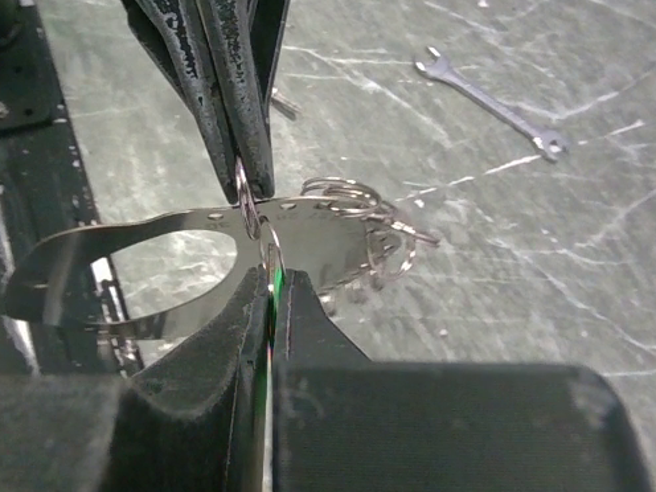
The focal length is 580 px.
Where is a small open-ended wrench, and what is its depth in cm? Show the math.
Pixel: (438, 72)
Edges: (430, 63), (560, 152)
Size in pixels = sqrt((560 - 430)^2 + (152 - 63)^2) = 158 px
Real size: about 15.3 cm
Depth = focal length * real size / size in pixels = 580 * 15.3 / 158 = 56.2 cm
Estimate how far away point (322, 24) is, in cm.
54.9
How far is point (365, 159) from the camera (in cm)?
50.3
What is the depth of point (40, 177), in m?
0.429
